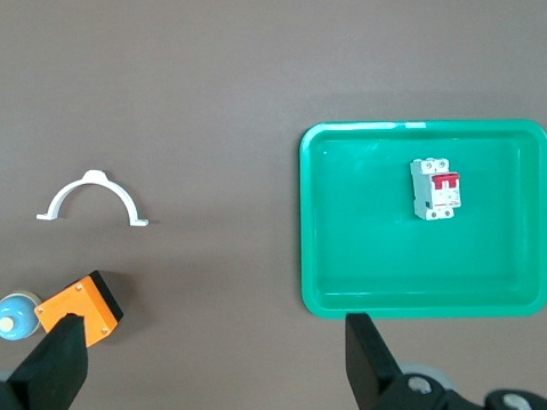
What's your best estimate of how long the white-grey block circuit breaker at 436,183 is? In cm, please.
About 7.9 centimeters.
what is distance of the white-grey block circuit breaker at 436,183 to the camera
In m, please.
The camera is 0.543 meters from the white-grey block circuit breaker at 436,183.
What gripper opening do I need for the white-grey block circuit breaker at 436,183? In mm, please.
The white-grey block circuit breaker at 436,183: about 56 millimeters.
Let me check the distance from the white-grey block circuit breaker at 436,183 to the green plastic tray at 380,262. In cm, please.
~14.2 centimeters
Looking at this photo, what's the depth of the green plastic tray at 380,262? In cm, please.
61.4 centimeters from the camera.
